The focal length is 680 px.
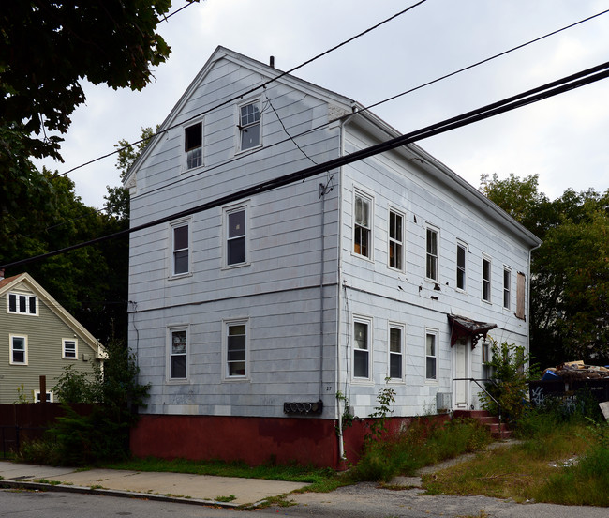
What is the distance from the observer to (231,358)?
16719 mm

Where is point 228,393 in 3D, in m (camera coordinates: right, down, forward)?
(-1.84, 3.23, 16.45)

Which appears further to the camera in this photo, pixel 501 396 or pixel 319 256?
pixel 501 396

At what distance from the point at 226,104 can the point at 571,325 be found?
19416mm

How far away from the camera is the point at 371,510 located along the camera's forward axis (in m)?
10.7

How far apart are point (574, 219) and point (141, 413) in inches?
998

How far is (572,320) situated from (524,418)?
43.2 feet

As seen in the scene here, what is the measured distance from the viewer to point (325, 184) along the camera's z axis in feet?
50.2

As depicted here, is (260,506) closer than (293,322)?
Yes

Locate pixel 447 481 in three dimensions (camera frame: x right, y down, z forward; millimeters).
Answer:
(2625, 4088, 12562)

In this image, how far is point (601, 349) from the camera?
3027cm

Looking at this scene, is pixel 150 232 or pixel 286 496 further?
pixel 150 232

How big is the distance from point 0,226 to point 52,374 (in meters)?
29.0

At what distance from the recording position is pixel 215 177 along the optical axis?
1772 centimetres

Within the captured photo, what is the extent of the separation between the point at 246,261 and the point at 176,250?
287 centimetres

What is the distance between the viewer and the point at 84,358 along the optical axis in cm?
3841

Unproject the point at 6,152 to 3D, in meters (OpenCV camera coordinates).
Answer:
(-3.85, -1.37, 8.83)

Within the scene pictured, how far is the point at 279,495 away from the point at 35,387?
26.7 m

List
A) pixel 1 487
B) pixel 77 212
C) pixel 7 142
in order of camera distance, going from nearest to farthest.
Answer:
1. pixel 7 142
2. pixel 1 487
3. pixel 77 212

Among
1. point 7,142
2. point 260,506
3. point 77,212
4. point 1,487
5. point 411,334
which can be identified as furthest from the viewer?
point 77,212

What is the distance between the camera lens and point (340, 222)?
49.3 ft

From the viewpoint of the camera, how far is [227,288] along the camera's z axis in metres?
17.0

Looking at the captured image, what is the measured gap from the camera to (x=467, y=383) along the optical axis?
820 inches
